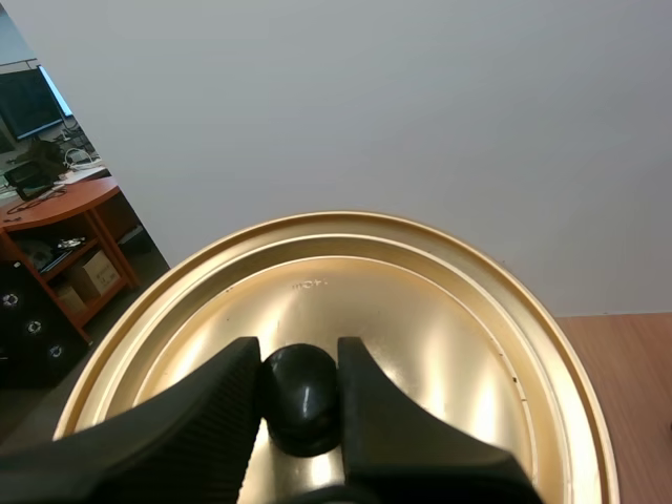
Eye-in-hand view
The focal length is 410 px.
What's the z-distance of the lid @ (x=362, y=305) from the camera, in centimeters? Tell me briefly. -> It's 16.5 cm away.
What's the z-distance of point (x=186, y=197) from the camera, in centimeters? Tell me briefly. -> It's 53.5 cm away.
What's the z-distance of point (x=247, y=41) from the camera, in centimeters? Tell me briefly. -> It's 40.9 cm away.
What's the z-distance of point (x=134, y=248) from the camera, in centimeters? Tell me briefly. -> It's 282.6 cm away.
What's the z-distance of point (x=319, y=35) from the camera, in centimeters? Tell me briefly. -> It's 39.3 cm away.
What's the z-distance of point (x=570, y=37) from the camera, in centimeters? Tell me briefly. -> It's 35.5 cm away.
